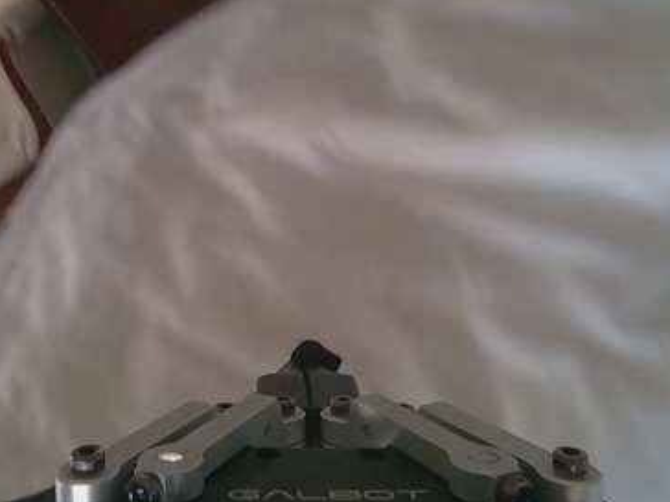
| closer one (the surface at (x=83, y=221), the surface at (x=369, y=124)) | the surface at (x=369, y=124) |
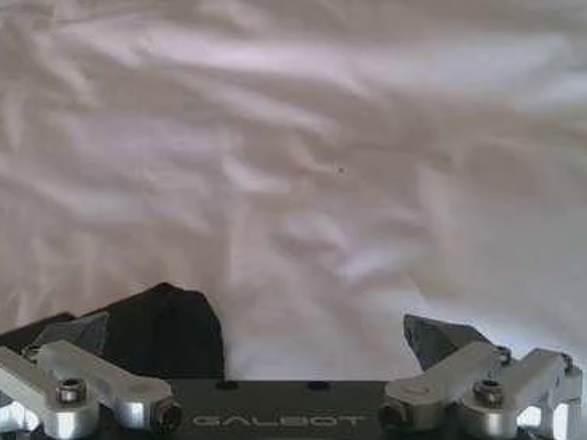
| closer one (the surface at (x=281, y=8), the surface at (x=69, y=308)) | the surface at (x=69, y=308) |
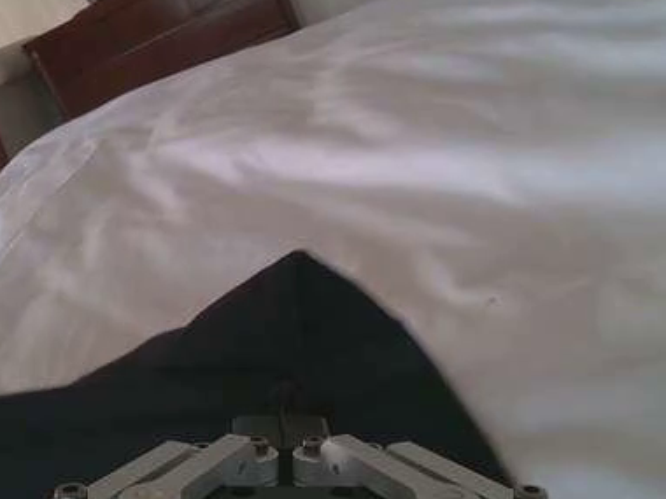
| closer one (the surface at (x=48, y=258), the surface at (x=128, y=35)) | the surface at (x=48, y=258) |
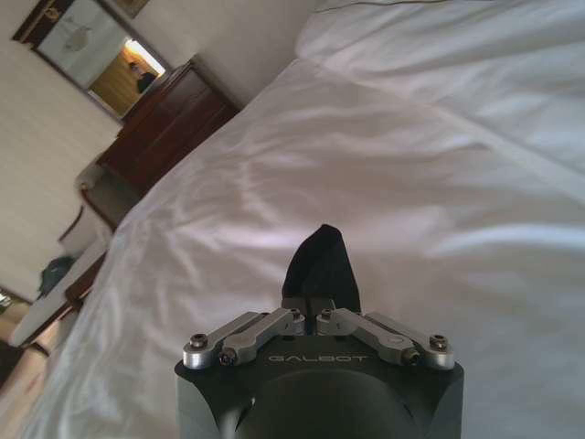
| closer one (the surface at (x=62, y=265), the surface at (x=37, y=107)) | the surface at (x=37, y=107) |
